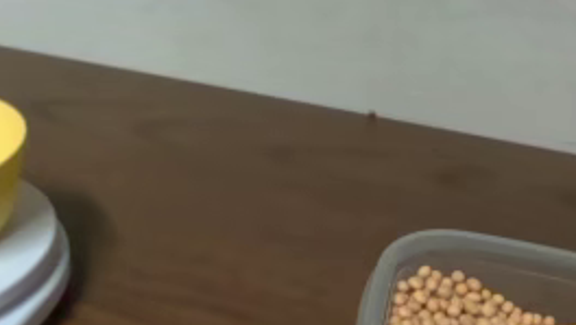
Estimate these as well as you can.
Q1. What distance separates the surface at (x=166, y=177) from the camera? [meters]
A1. Approx. 0.495 m

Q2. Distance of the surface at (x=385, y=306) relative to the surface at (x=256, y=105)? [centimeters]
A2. Approx. 36.0 cm

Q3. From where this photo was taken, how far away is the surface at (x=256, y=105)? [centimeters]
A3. Approx. 61.7 cm

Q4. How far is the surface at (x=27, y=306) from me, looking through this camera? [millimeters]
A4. Approx. 330 mm

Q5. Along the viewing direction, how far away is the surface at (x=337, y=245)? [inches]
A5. Approx. 17.3 in

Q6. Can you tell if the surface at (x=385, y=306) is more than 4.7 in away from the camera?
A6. Yes

